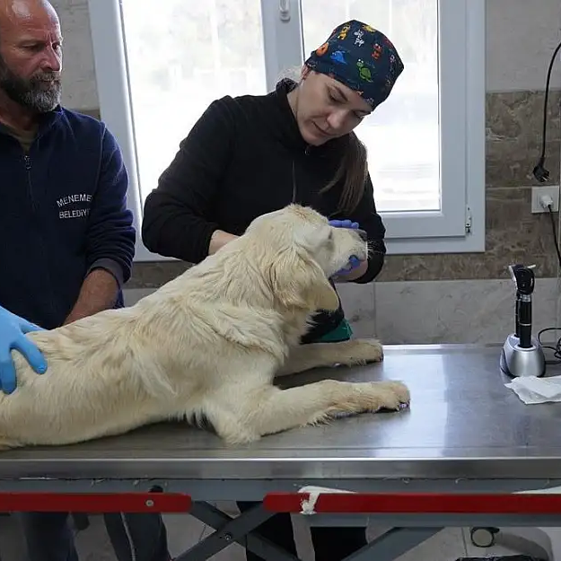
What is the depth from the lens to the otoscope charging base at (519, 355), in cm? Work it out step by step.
Edge pixels: (501, 358), (544, 358)
Actual size parallel to the image plane ≈ 10.9 cm
Apparent size = 544 - 501 = 43 px
Focal length ≈ 670 px
Distance = focal length × actual size / apparent size = 670 × 10.9 / 43 = 169.8 cm
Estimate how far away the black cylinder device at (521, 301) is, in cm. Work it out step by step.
Edge pixels: (521, 264), (527, 348)
Actual size parallel to the image plane ≈ 21.0 cm
Apparent size = √((527 - 521)² + (348 - 264)²) = 84 px
Distance = focal length × actual size / apparent size = 670 × 21.0 / 84 = 167.5 cm
